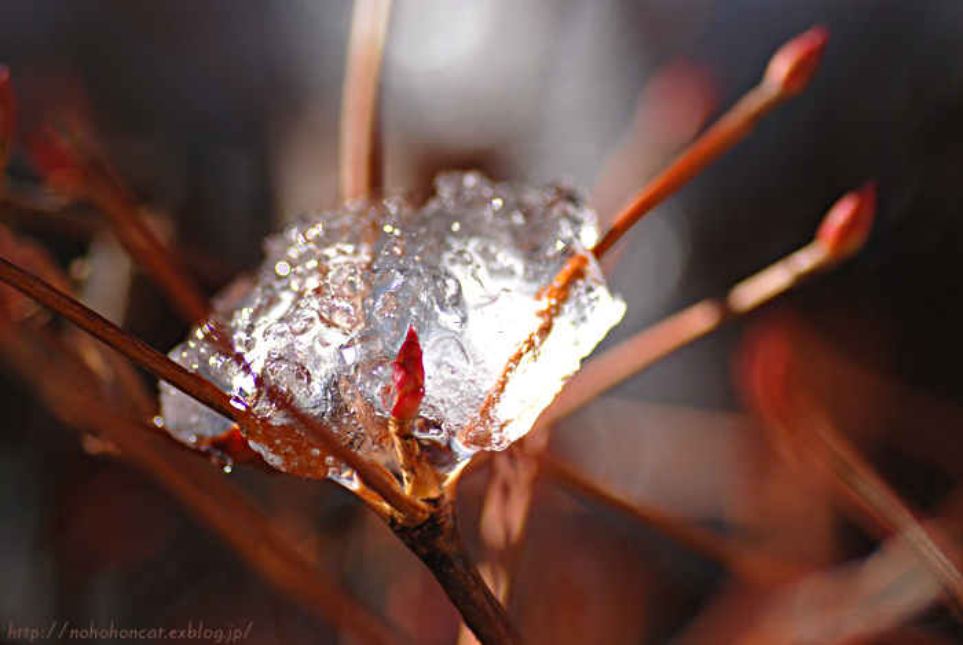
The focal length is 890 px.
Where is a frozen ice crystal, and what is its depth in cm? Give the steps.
Location: (396, 288)
Edges: (161, 387), (599, 271)
Apparent size = √((599 - 161)² + (387 - 271)²) = 453 px
Actual size ≈ 3.3 cm
Distance = focal length × actual size / apparent size = 890 × 3.3 / 453 = 6.5 cm
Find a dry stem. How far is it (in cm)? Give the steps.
Location: (727, 128)
Edges: (592, 252), (828, 35)
Apparent size = √((828 - 592)² + (252 - 35)²) = 321 px
Actual size ≈ 2.6 cm
Distance = focal length × actual size / apparent size = 890 × 2.6 / 321 = 7.2 cm
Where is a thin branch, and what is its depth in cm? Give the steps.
Location: (720, 311)
Edges: (538, 421), (874, 212)
Apparent size = √((874 - 538)² + (421 - 212)²) = 396 px
Actual size ≈ 3.6 cm
Distance = focal length × actual size / apparent size = 890 × 3.6 / 396 = 8.1 cm
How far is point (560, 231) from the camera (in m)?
0.072
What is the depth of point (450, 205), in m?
0.076
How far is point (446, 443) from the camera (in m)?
0.062
